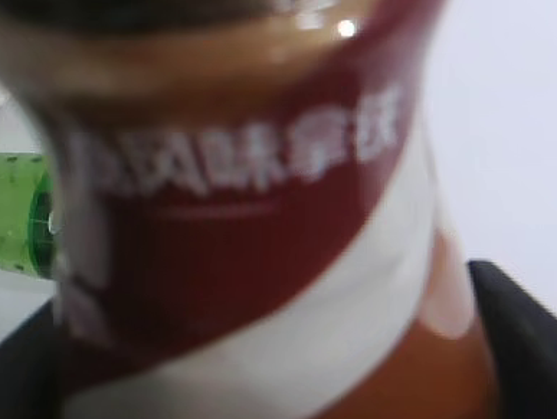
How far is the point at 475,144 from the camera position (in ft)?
1.621

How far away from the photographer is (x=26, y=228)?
31.7 centimetres

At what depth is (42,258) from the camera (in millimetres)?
316

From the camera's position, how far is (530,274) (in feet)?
1.618

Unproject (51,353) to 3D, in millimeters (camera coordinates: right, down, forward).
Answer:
(-30, 19, 94)

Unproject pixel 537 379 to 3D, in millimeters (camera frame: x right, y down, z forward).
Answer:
(31, 20, 85)

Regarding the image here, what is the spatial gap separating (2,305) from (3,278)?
0.054 ft

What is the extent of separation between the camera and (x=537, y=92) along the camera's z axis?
19.48 inches

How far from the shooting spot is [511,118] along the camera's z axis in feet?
1.623

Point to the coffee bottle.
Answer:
[252,258]

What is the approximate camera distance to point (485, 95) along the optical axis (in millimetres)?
494

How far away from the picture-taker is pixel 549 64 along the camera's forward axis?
495mm
